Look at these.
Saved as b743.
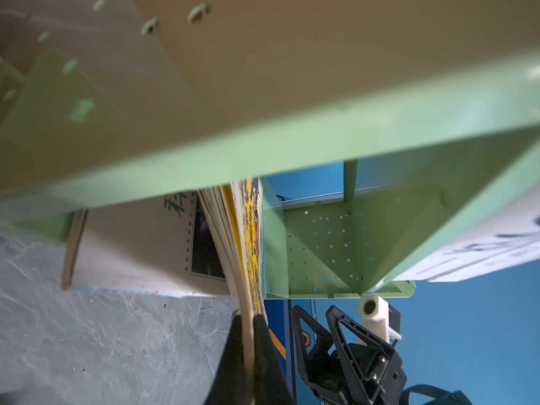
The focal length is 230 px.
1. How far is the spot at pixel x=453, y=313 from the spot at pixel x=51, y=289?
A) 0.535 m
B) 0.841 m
B
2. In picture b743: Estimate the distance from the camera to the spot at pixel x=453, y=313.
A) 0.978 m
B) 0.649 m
B
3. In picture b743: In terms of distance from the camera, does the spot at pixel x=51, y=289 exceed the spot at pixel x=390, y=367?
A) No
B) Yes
A
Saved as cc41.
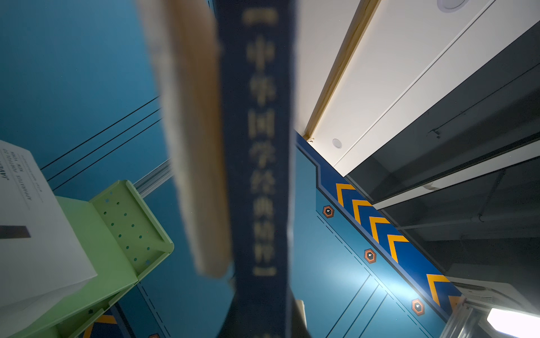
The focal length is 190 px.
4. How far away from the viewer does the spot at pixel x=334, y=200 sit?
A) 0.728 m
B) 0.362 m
A
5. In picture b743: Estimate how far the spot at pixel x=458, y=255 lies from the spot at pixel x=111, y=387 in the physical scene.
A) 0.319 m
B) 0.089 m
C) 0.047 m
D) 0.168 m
A
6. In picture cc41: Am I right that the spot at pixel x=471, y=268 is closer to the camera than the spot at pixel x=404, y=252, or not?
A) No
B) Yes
A
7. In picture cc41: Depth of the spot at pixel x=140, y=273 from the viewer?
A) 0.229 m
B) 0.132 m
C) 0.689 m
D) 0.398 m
D
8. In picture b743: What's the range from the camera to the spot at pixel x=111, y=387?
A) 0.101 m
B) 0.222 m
B
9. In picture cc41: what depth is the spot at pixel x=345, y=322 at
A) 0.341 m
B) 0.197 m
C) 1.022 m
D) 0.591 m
D
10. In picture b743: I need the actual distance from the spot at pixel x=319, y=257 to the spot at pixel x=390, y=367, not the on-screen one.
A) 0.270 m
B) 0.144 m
A
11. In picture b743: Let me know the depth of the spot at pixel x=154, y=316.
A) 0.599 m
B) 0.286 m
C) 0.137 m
B
